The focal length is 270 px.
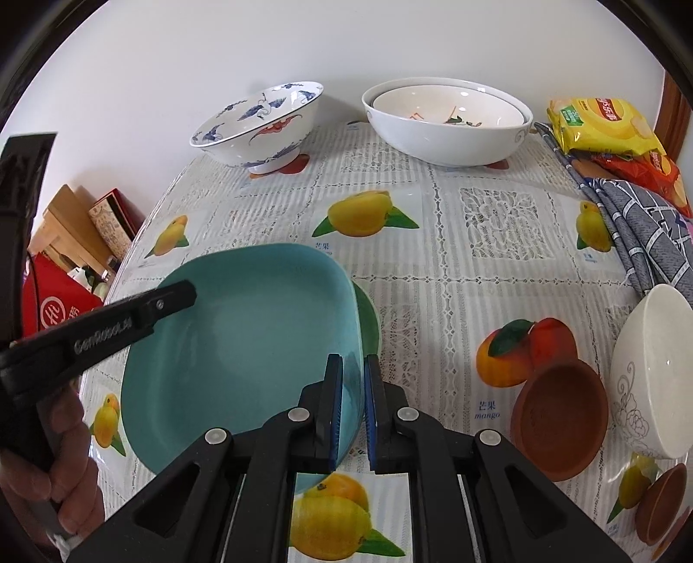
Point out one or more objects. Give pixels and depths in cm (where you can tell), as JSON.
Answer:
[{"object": "small white bowl", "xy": [649, 373]}, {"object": "green plate", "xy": [369, 321]}, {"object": "teal plate", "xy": [243, 338], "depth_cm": 15.1}, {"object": "checked cloth", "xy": [649, 234]}]

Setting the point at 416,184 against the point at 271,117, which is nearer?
the point at 416,184

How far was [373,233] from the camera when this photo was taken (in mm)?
216

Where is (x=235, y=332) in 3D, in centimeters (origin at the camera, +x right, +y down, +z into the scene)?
(-7.2, 2.3, 15.3)

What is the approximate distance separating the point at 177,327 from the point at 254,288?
0.07 m

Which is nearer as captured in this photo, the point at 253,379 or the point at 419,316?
the point at 253,379

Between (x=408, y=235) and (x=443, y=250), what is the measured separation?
0.03 m

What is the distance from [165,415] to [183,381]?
28mm

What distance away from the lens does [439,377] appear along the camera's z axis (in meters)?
0.15

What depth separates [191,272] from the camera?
156 mm

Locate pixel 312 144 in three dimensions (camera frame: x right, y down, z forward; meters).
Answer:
(-0.056, -0.209, 0.326)

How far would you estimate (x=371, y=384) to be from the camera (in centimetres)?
9.3

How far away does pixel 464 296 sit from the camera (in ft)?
0.58

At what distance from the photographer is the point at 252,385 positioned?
141 millimetres

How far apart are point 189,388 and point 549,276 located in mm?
277

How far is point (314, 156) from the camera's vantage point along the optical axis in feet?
1.00

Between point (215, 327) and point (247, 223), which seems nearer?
point (215, 327)

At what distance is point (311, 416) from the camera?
7.6cm
